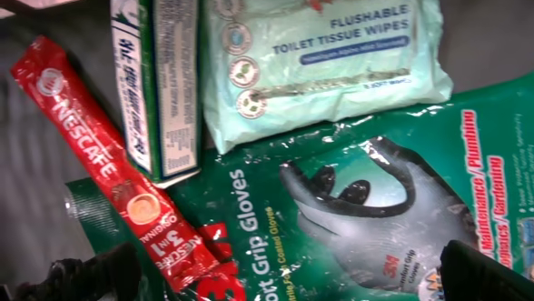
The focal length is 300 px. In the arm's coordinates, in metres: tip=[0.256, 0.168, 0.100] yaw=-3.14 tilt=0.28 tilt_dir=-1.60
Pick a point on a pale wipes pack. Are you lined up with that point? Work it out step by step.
Pale wipes pack: pixel (317, 53)
Spot straight below the gripper: (288, 190)
Error right in the picture ≈ 0.013 m
Error up in the picture ≈ 0.073 m
Picture right, in the arm's axes = (cos(yaw), sin(yaw)) = (cos(-3.14), sin(-3.14)) = (-1.000, -0.002)
Picture up, in the arm's axes = (-sin(yaw), cos(yaw)) = (0.002, -1.000)
Move = error right × picture right + error up × picture up = 0.013 × (-1.000, -0.002) + 0.073 × (0.002, -1.000) = (-0.013, -0.073) m
New position = tip + move = (0.256, 0.168) + (-0.013, -0.073) = (0.243, 0.095) m
Length of the move = √((-0.013)² + (-0.073)²) = 0.074 m
Lined up (within 0.02 m)? 0.074 ≥ 0.02, so no
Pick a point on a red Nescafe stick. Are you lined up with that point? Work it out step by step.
Red Nescafe stick: pixel (110, 163)
Spot straight below the gripper: (288, 190)
Error right in the picture ≈ -0.100 m
Error up in the picture ≈ 0.015 m
Picture right, in the arm's axes = (cos(yaw), sin(yaw)) = (cos(-3.14), sin(-3.14)) = (-1.000, -0.002)
Picture up, in the arm's axes = (-sin(yaw), cos(yaw)) = (0.002, -1.000)
Move = error right × picture right + error up × picture up = -0.100 × (-1.000, -0.002) + 0.015 × (0.002, -1.000) = (0.100, -0.015) m
New position = tip + move = (0.256, 0.168) + (0.100, -0.015) = (0.356, 0.153) m
Length of the move = √(0.100² + (-0.015)²) = 0.101 m
Lined up (within 0.02 m)? 0.101 ≥ 0.02, so no
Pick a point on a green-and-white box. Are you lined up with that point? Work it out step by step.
Green-and-white box: pixel (155, 81)
Spot straight below the gripper: (288, 190)
Error right in the picture ≈ -0.055 m
Error up in the picture ≈ 0.057 m
Picture right, in the arm's axes = (cos(yaw), sin(yaw)) = (cos(-3.14), sin(-3.14)) = (-1.000, -0.002)
Picture up, in the arm's axes = (-sin(yaw), cos(yaw)) = (0.002, -1.000)
Move = error right × picture right + error up × picture up = -0.055 × (-1.000, -0.002) + 0.057 × (0.002, -1.000) = (0.055, -0.057) m
New position = tip + move = (0.256, 0.168) + (0.055, -0.057) = (0.311, 0.111) m
Length of the move = √(0.055² + (-0.057)²) = 0.079 m
Lined up (within 0.02 m)? 0.079 ≥ 0.02, so no
